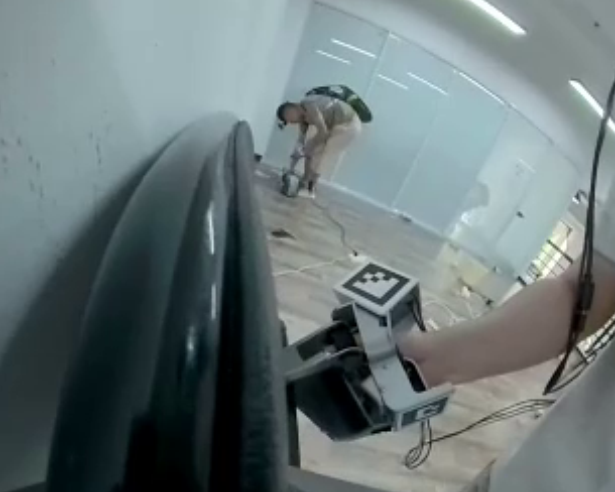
Query: What is the true 3D distance from the point at (420,408) to the point at (305,51)? [cm]
Result: Roughly 462 centimeters
Query: Checking: how far is the point at (402,170) from my camera right now? [cm]
Result: Roughly 468 centimeters
Query: Note to self: check how much farther the point at (305,51) is from the camera than the point at (420,408). [cm]
Result: Roughly 374 centimeters
Query: Range to the point at (305,79)? [cm]
Result: Roughly 413 centimeters
Query: Give the depth of the point at (394,109) relative to the camera. [cm]
Result: Roughly 436 centimeters
Query: What's the camera's distance to the point at (418,89)? [cm]
Result: Roughly 428 centimeters
Query: Tell me the distance from the viewpoint to the point at (394,196). [cm]
Result: Roughly 481 centimeters
